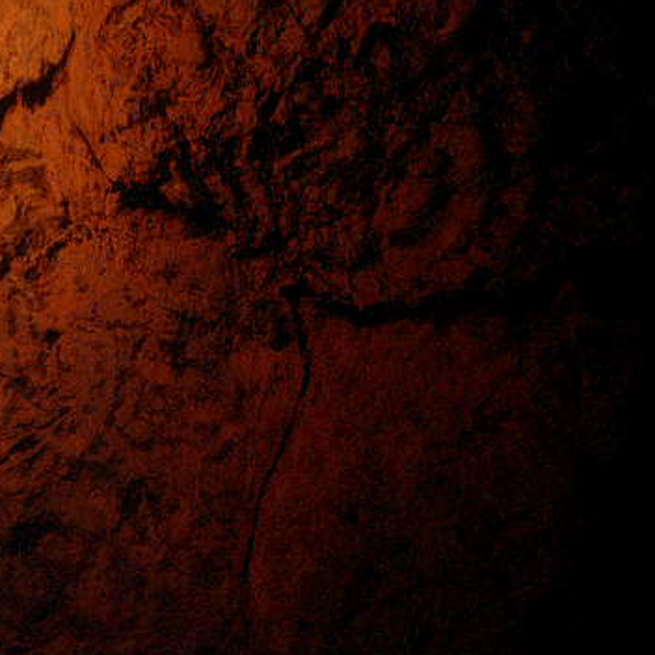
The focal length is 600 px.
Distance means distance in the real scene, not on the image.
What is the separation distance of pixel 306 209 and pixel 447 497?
0.95m

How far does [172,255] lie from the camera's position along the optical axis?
2.27 m

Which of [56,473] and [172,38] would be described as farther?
[56,473]

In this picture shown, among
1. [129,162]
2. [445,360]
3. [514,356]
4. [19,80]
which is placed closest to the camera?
[514,356]

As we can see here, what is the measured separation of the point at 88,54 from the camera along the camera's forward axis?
2.06m

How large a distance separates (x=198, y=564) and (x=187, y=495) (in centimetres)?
28

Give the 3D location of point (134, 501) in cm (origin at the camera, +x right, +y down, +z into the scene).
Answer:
(-87, 79, 256)

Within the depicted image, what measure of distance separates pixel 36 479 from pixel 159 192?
1.74 m

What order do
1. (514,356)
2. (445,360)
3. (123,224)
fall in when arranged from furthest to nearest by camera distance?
1. (123,224)
2. (445,360)
3. (514,356)

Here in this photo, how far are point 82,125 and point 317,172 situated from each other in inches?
41.0

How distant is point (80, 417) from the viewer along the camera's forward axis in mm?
2903

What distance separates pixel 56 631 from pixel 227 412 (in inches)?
57.6

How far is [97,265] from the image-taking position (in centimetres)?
272

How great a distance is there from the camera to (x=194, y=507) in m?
2.34

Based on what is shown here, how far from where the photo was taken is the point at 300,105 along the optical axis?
1.77 meters

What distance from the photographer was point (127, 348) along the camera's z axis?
8.63ft

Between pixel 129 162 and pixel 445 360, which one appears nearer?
pixel 445 360

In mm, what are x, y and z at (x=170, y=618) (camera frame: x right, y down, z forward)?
(-654, 1214, 2336)

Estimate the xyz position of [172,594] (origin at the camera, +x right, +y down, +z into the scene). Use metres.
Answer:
(-0.64, 1.11, 2.34)

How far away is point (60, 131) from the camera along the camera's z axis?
2471 mm

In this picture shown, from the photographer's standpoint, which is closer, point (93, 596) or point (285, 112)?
point (285, 112)

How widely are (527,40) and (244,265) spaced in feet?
3.50

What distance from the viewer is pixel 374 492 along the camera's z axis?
1614 mm
